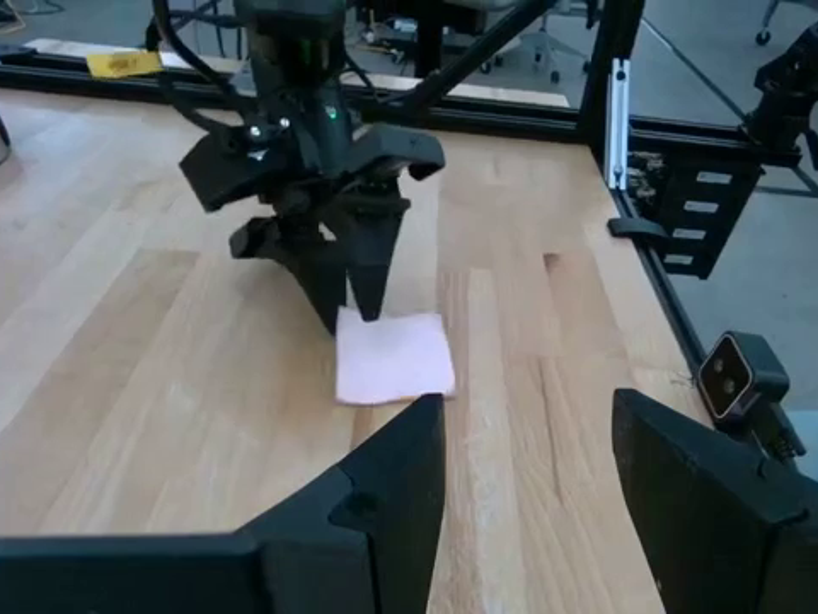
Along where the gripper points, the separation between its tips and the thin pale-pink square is 24.3 cm.
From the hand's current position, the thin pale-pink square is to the left.
